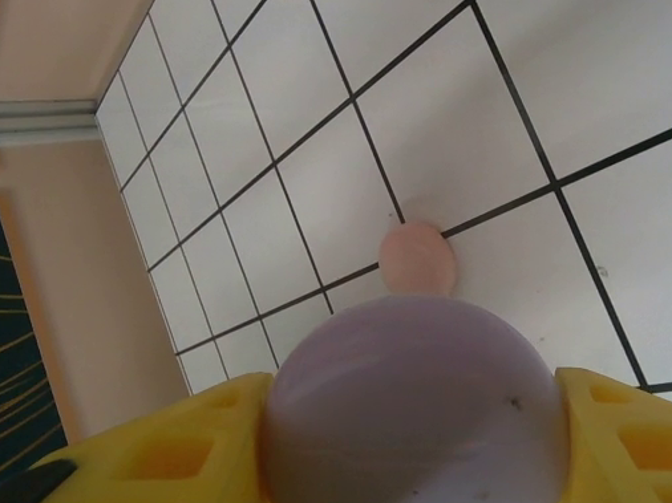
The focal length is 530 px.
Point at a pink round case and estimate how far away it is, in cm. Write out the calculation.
Position in the image: (416, 258)
Edge pixels: (380, 257), (456, 260)
Size in pixels = sqrt((456 - 380)^2 + (260 - 257)^2) = 76 px
True size: about 4.5 cm
Depth = focal length * true size / size in pixels = 530 * 4.5 / 76 = 31.4 cm
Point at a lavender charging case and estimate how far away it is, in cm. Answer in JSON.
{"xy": [416, 417], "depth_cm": 6.7}
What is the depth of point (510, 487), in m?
0.068
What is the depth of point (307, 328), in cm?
40.4
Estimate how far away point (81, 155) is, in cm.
65.7
